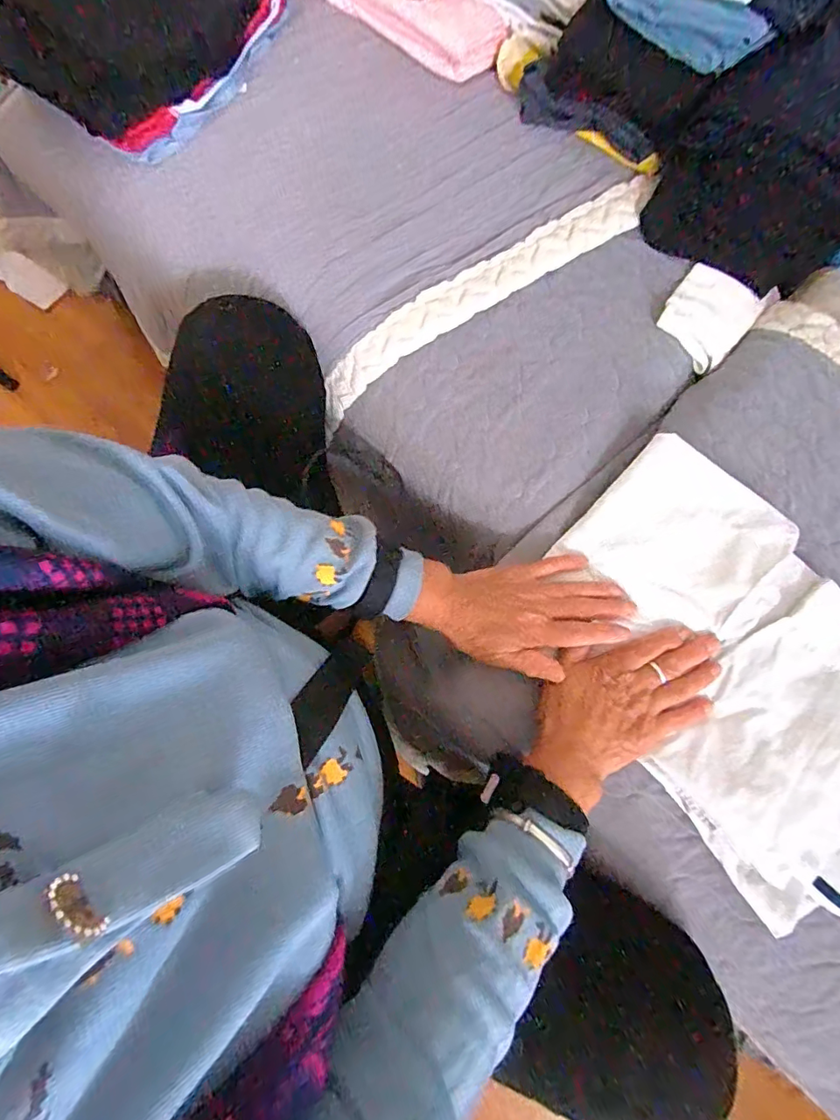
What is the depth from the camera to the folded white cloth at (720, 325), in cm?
51.3
